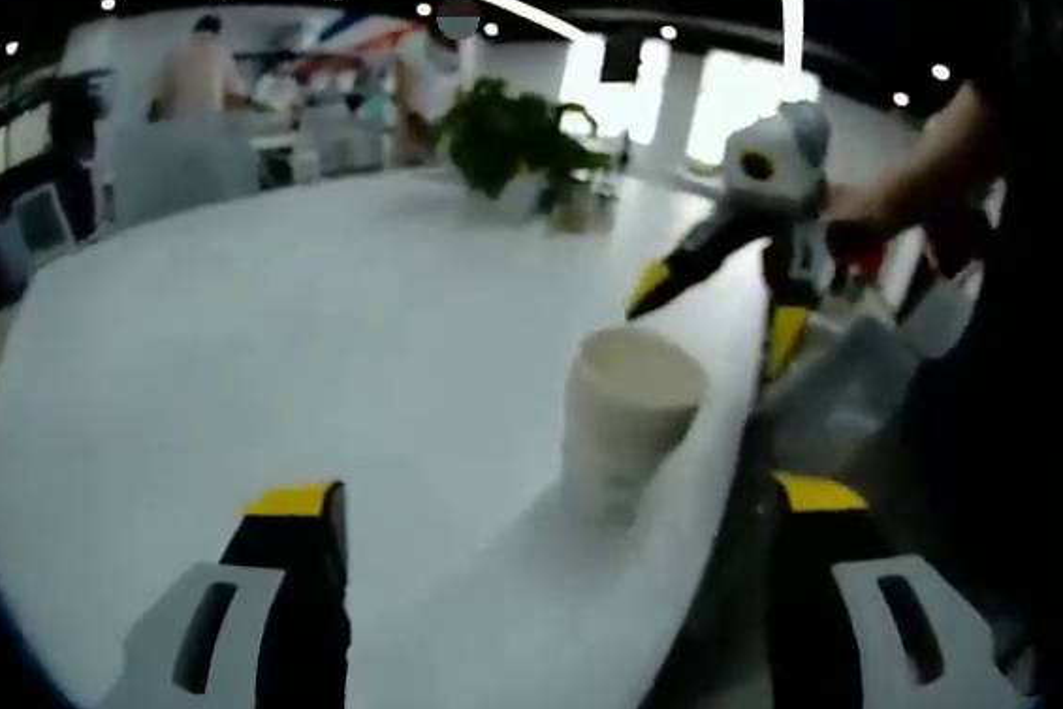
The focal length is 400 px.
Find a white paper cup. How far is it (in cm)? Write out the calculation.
Pixel: (636, 386)
Opposite edges: (564, 395), (672, 449)
Size in the image = √((672 − 564)² + (449 − 395)²) = 121 px
Real size ≈ 6.4 cm
Distance from the camera = focal length × real size ÷ size in the image = 400 × 6.4 ÷ 121 = 21.2 cm
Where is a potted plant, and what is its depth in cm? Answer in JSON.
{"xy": [507, 138], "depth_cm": 72.6}
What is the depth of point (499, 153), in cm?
74.8
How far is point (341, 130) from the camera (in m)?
2.247
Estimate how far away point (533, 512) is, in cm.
23.8
